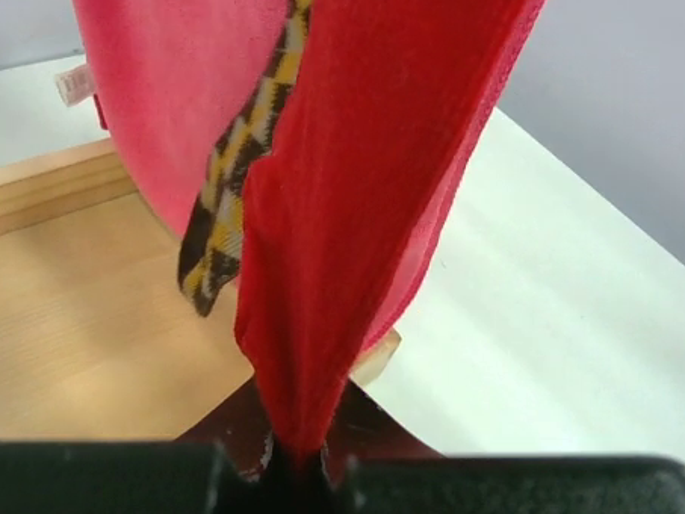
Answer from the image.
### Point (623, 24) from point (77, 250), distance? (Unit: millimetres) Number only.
545

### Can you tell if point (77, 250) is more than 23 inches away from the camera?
Nope.

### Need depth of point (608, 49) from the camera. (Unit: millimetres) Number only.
614

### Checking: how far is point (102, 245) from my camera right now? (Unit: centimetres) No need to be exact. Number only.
41

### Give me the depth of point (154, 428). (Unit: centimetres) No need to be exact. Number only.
34

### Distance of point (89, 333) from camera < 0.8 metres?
Yep.

